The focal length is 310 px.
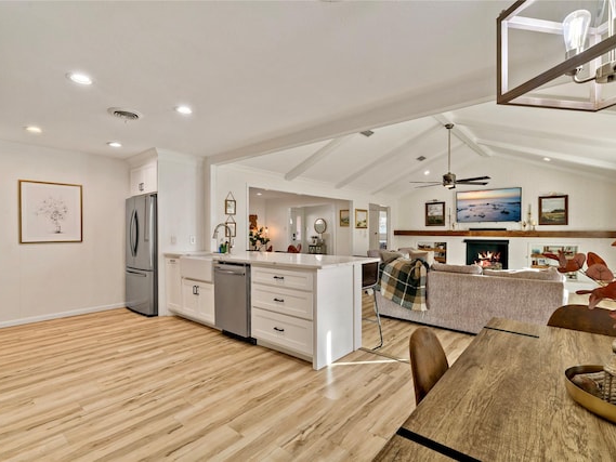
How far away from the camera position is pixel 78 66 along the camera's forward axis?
216cm

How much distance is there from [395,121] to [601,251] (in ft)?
22.1

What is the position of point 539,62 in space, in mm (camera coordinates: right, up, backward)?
(930, 677, -1228)

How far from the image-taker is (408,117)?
2.73 metres

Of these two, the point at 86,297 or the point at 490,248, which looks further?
the point at 490,248

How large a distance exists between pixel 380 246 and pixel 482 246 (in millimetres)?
2712

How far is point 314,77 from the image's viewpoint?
2332 millimetres

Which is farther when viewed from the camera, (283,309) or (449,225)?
(449,225)

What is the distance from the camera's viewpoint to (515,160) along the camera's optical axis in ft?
24.7

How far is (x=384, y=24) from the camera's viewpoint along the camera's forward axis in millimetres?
1718

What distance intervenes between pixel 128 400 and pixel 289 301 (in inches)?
54.5

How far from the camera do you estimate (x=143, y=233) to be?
4.43 m

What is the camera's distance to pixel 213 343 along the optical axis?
10.8ft

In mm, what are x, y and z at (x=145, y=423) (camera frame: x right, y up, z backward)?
(-1004, -1194, -1946)

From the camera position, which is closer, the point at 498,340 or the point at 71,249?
the point at 498,340

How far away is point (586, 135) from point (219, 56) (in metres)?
4.76

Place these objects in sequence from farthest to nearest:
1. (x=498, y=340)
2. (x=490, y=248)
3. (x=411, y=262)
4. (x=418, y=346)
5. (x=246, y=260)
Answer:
(x=490, y=248), (x=411, y=262), (x=246, y=260), (x=498, y=340), (x=418, y=346)

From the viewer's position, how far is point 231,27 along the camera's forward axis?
1757 mm

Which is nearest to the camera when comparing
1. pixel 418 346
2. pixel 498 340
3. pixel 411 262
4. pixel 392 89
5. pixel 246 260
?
pixel 418 346

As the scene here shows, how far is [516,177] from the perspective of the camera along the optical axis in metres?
7.54

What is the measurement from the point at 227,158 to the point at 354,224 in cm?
446

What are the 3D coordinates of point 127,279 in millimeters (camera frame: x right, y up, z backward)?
(-2754, -744, -4798)

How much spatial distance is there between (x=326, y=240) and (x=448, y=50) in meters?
7.58
